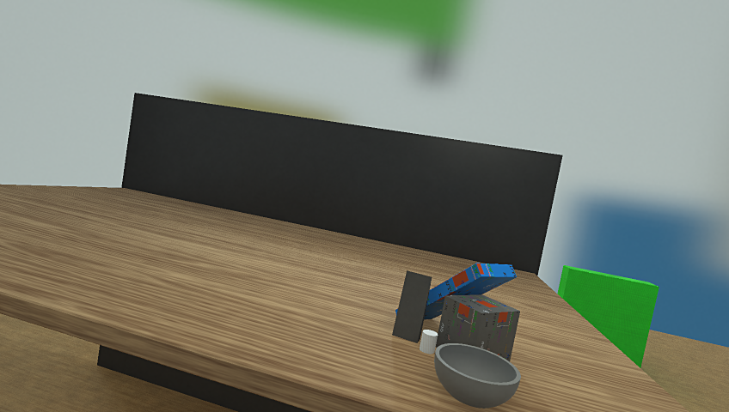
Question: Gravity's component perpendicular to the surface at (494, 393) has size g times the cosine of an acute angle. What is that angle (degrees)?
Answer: 80 degrees

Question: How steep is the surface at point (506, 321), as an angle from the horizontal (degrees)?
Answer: 90 degrees

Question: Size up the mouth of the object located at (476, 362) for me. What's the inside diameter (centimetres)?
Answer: 9.1 centimetres

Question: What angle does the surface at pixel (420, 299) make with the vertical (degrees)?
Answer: 10 degrees

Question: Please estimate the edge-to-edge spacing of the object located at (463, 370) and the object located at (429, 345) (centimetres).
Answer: 5.2 centimetres

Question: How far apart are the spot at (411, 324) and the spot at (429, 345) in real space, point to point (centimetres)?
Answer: 4.9 centimetres

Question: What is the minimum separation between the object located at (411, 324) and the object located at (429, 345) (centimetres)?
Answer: 1.2 centimetres

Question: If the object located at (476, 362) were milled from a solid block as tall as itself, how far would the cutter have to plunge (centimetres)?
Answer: 3.7 centimetres

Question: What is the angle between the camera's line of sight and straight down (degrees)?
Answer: 86 degrees

